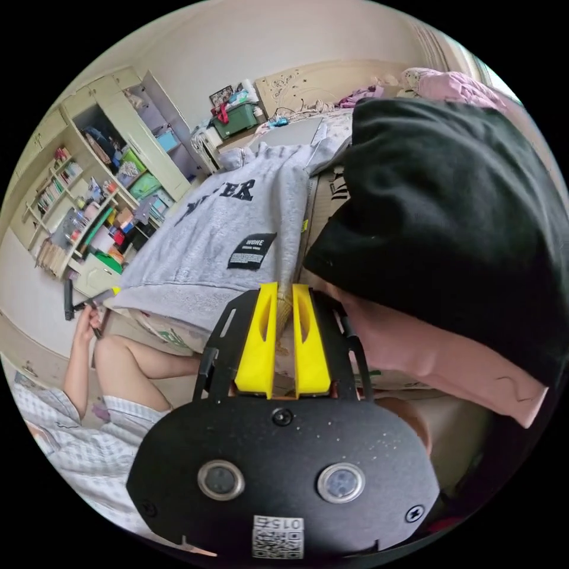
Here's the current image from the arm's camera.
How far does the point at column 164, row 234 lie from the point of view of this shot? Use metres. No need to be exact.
approx. 0.55 m
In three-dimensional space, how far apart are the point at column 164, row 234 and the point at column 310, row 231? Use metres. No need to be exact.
approx. 0.58 m
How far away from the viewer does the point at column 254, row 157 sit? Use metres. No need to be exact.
approx. 0.69 m
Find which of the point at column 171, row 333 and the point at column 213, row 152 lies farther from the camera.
the point at column 213, row 152
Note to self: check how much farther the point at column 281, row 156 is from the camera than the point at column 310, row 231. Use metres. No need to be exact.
approx. 0.27 m
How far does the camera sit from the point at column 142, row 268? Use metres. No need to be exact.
approx. 0.46 m
